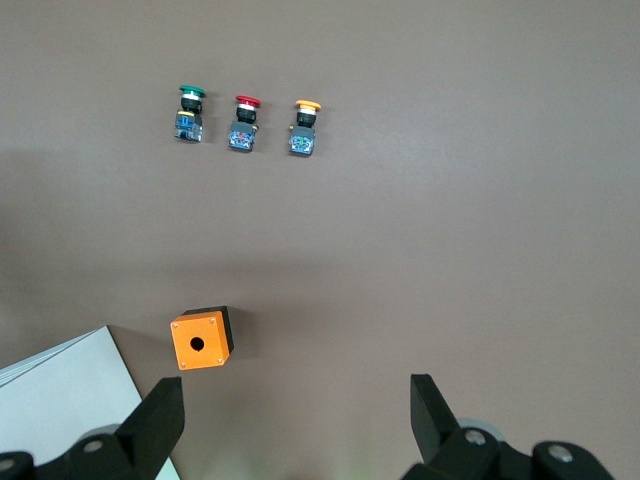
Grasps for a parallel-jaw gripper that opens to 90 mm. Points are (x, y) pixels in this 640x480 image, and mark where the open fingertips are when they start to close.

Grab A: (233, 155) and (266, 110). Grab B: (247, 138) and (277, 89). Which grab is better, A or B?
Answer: A

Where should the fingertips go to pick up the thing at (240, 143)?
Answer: [[230, 121], [264, 128]]

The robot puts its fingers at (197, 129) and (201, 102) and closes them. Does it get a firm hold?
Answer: No

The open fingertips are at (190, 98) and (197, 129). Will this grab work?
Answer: No

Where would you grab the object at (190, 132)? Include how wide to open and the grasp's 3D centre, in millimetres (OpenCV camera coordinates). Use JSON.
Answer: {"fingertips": [[173, 108], [214, 118]], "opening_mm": 67, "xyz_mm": [-201, -200, 602]}

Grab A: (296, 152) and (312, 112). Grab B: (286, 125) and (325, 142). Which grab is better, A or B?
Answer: B

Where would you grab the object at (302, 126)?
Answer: [[288, 126], [322, 132]]

